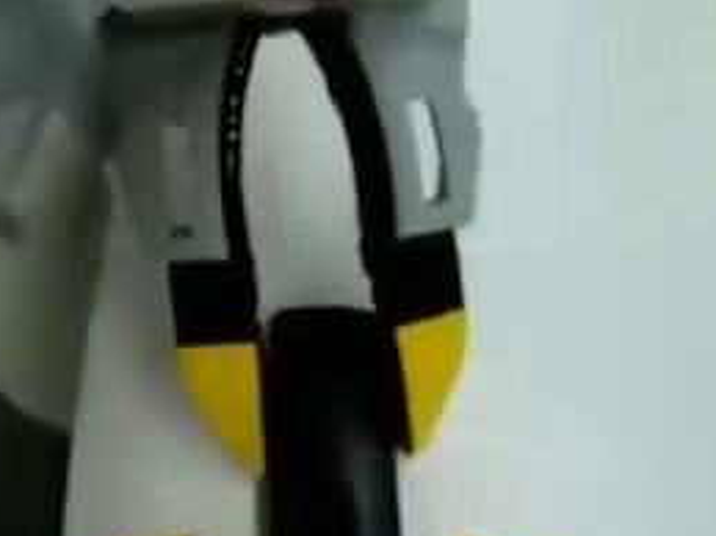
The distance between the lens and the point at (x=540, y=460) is 0.19 m.
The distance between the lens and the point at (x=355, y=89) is 0.14 m.
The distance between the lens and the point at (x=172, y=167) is 0.14 m.
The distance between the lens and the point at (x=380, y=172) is 0.15 m.
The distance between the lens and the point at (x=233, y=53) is 0.13 m.
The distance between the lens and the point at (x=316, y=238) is 0.22 m.
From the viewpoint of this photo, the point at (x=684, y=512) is 0.18 m away.
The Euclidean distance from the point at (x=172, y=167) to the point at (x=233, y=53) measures 0.03 m.
